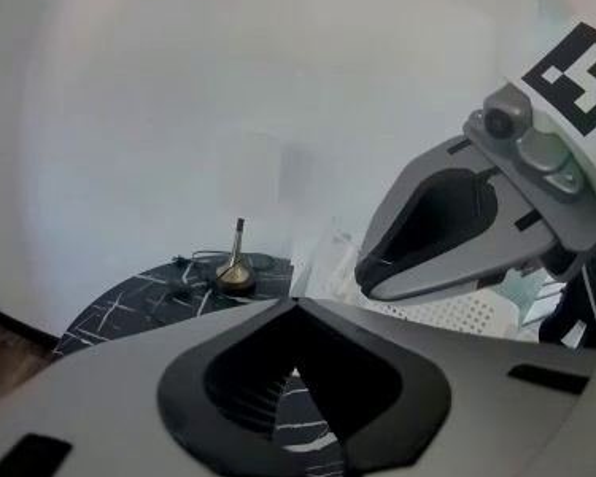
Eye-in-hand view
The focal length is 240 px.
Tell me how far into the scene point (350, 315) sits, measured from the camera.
I'd estimate 101 millimeters.
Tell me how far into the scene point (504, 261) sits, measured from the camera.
I'd estimate 99 millimeters.
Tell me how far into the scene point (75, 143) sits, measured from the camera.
I'd estimate 533 millimeters.
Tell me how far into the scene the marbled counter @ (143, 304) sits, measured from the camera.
I'd estimate 473 millimeters.
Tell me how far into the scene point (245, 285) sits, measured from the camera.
I'd estimate 613 millimeters.
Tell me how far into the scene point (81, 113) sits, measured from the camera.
I'd estimate 497 millimeters.
